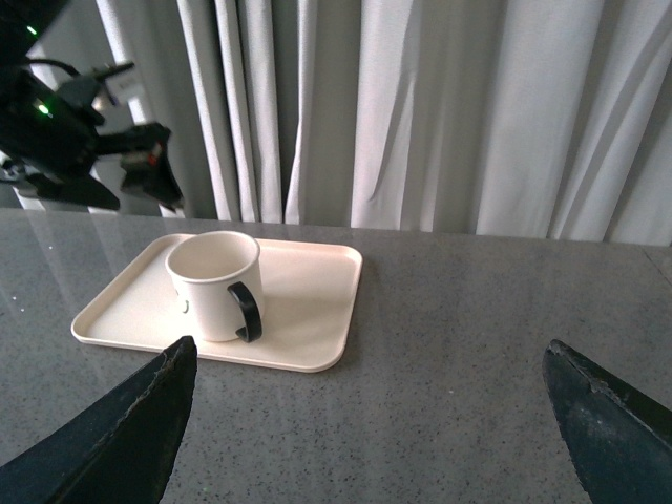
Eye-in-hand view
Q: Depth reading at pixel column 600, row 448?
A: 8.1 centimeters
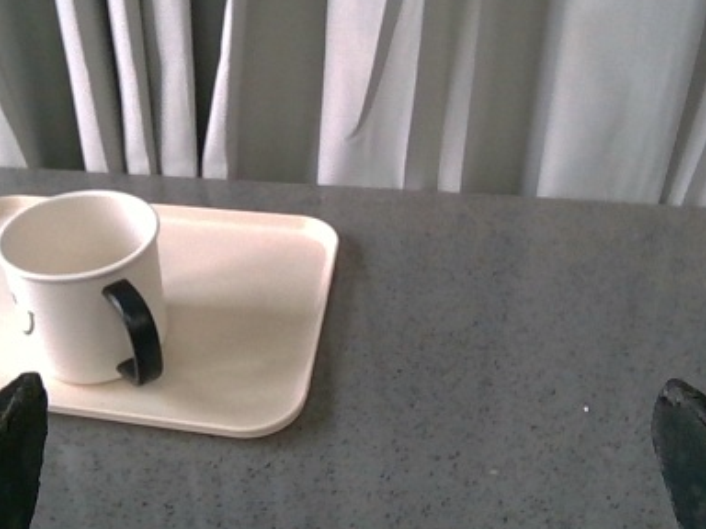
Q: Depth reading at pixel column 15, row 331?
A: 47.3 centimeters
